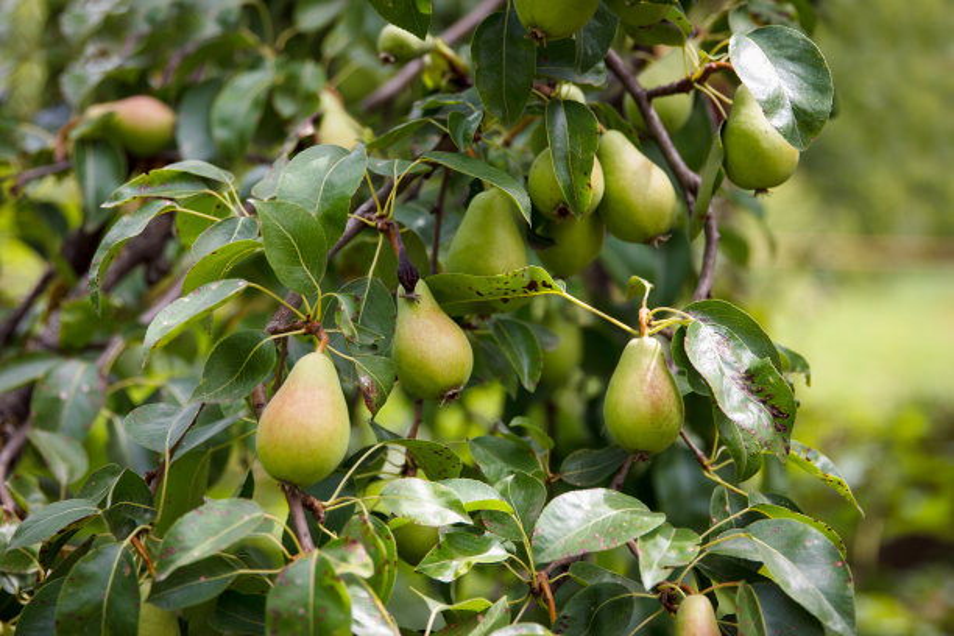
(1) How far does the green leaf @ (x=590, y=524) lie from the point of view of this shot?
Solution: 29.9 in
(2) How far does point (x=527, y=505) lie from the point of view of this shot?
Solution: 32.1 in
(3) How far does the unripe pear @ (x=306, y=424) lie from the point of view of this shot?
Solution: 28.6 in
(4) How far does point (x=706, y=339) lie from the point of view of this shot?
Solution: 31.1 in
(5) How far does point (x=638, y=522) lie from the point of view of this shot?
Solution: 29.9 in
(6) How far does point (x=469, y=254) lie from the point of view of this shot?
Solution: 33.6 in
